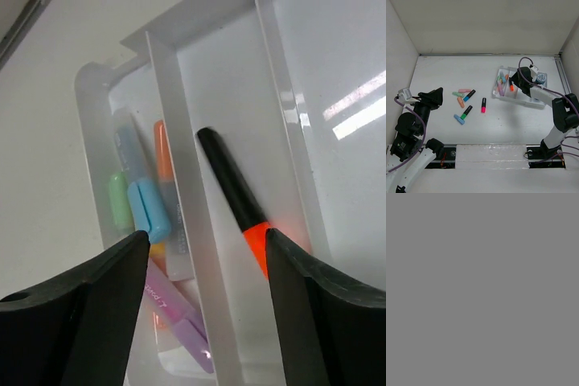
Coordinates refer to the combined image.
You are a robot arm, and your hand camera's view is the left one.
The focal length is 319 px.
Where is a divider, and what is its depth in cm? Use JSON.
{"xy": [188, 209], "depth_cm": 21.5}
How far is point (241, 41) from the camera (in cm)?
21.6
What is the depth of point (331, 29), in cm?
18.7
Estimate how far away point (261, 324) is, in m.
0.217
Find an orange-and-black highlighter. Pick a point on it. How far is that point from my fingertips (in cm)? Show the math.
Where the fingertips would meet: pixel (206, 236), depth ≈ 14.9 cm
Orange-and-black highlighter: pixel (232, 197), depth ≈ 21.1 cm
Ahead = object depth - fingertip depth = 21.1 - 14.9 = 6.2 cm
Right of the fingertips ≈ 1.5 cm
Down from the fingertips ≈ -1.8 cm
Distance = sqrt(ahead^2 + right^2 + down^2) = sqrt(6.2^2 + 1.5^2 + (-1.8)^2) = 6.6 cm
